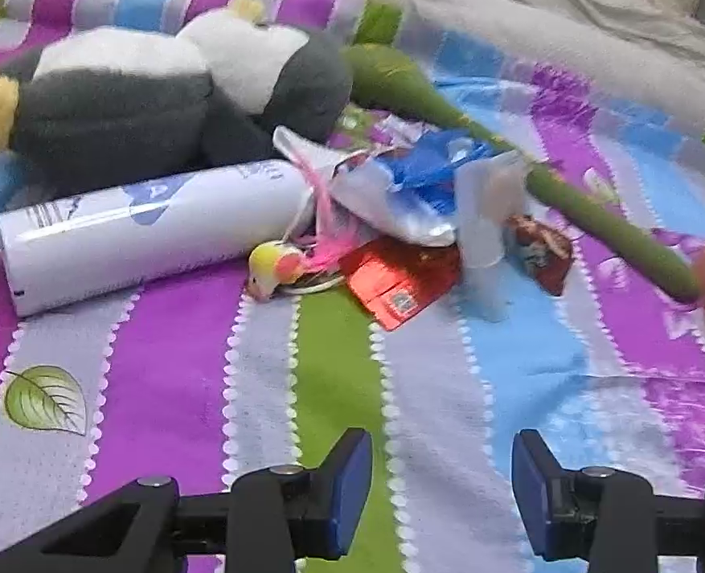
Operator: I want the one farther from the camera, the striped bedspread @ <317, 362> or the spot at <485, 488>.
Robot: the striped bedspread @ <317, 362>
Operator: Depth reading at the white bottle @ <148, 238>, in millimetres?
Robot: 331 mm
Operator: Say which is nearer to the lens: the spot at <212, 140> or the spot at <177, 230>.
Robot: the spot at <177, 230>
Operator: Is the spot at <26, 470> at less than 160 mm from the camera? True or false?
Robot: false
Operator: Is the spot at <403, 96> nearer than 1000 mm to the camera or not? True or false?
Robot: true
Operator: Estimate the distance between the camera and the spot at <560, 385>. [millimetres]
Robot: 331 mm
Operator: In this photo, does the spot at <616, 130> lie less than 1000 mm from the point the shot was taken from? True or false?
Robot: true
